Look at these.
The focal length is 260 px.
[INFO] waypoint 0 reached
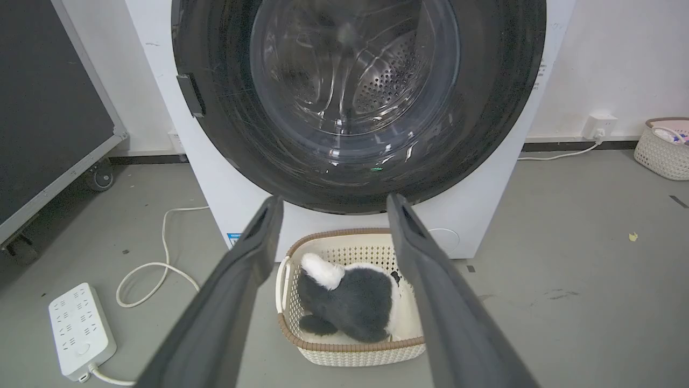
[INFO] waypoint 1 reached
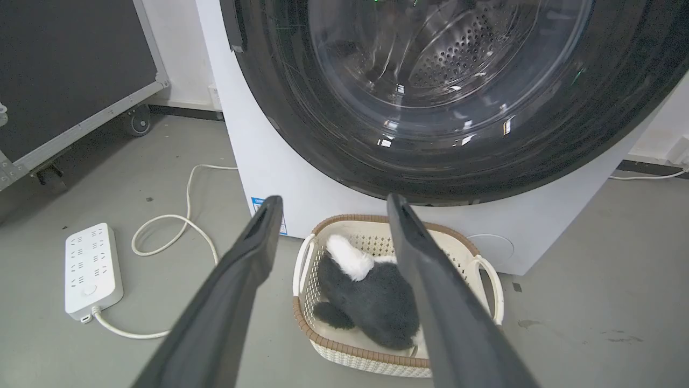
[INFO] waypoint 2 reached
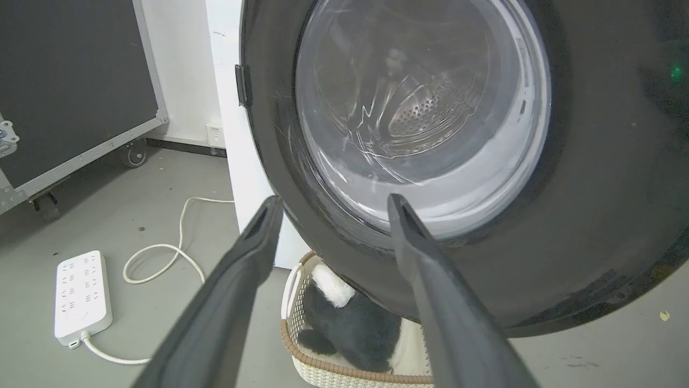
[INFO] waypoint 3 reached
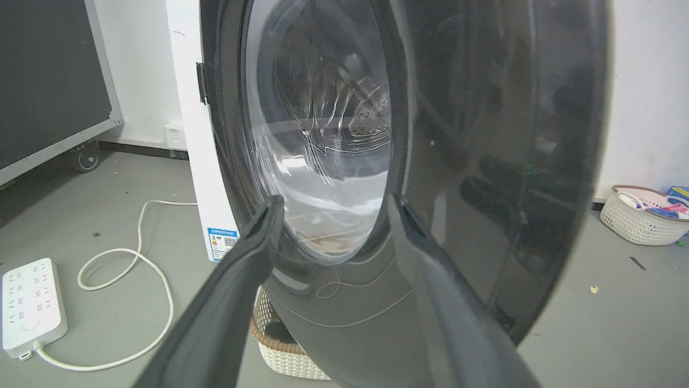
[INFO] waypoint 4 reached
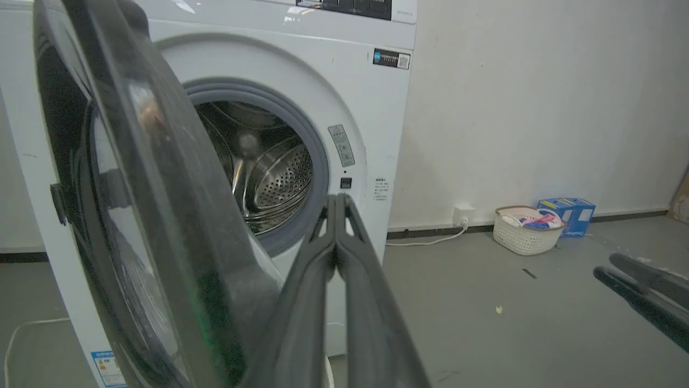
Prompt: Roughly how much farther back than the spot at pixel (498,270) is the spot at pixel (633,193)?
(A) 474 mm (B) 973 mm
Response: A

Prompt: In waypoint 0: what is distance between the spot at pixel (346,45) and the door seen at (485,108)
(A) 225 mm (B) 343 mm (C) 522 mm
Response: A

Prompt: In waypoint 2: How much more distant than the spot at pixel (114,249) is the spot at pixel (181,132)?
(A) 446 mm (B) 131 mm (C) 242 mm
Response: A

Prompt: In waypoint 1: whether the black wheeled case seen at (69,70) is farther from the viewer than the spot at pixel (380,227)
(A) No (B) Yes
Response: B

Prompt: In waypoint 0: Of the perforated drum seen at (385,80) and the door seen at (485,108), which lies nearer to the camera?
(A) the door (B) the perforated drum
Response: A

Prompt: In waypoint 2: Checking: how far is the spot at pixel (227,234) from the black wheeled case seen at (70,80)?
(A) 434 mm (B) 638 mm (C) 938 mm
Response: B

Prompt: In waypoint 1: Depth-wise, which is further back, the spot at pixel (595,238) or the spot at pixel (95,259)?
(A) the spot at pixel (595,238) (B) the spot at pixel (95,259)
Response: A

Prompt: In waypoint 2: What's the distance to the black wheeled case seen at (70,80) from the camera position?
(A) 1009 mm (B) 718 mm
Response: B

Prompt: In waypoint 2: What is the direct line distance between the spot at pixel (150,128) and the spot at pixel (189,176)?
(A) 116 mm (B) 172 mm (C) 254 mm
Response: C

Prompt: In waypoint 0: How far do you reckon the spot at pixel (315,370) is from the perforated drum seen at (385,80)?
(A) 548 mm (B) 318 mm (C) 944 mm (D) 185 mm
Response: A

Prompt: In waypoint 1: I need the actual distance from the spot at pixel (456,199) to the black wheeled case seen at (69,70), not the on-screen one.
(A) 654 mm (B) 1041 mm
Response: B

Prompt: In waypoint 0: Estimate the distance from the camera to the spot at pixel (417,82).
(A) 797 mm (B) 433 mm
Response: B

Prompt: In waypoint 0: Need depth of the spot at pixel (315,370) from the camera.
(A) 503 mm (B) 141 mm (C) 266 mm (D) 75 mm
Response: A

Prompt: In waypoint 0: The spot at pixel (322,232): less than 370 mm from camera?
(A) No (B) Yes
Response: A

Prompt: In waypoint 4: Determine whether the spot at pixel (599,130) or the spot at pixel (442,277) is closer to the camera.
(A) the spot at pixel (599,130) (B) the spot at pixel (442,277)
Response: B

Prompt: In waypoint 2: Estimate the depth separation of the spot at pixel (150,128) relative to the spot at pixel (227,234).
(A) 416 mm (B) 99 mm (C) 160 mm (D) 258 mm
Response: D

